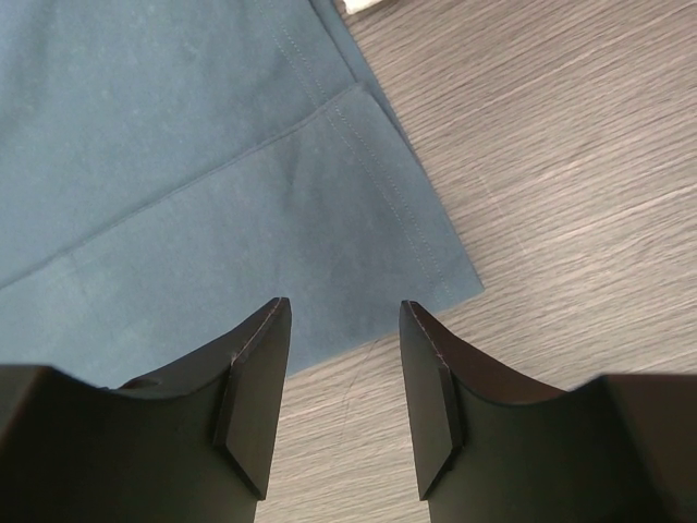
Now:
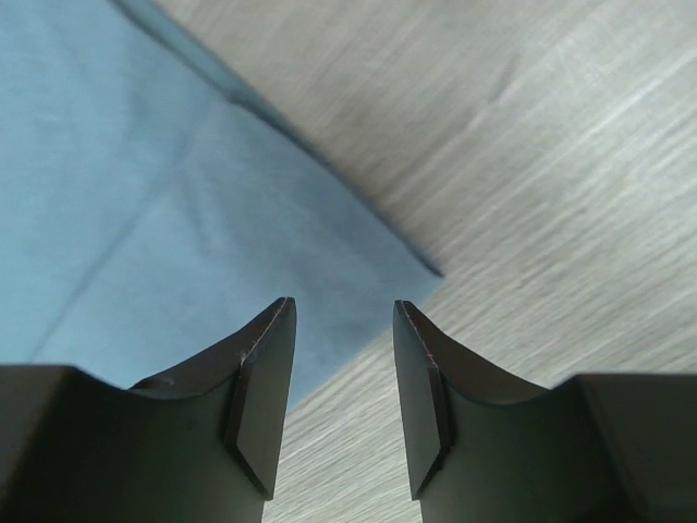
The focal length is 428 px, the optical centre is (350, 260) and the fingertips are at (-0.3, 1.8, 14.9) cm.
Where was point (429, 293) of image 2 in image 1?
[464, 300]
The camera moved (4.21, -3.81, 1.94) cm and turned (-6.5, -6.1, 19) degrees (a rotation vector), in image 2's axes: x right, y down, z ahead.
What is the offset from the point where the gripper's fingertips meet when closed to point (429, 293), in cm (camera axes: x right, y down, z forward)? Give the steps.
In image 1: (464, 300)
Lens distortion: small
Corrected for the turn = (464, 300) rotated by (6.5, 6.1, -19) degrees = (513, 204)
Parallax in y = 204 − 293 = -89 px
Pixels from centre = 204 − 260 = -56 px
Depth = (focal length × move down − pixels from centre × move ahead) / parallax = (428 × (-3.81) − (-56) × 1.94) / (-89) = (-1630.68 − (-108.64)) / (-89) = -1522.04 / (-89) = 17.1 cm
Right of the camera = (x − centre x) × depth / focal length = (429 − 350) × 17.1 / 428 = 3.2 cm
Down from the camera = (y − centre y) × depth / focal length = (293 − 260) × 17.1 / 428 = 1.3 cm
Offset = (right, down, depth) − fingertips = (3.2, 1.3, 17.1) − (-0.3, 1.8, 14.9) = (3.5, -0.5, 2.2) cm
Between the fingers? no
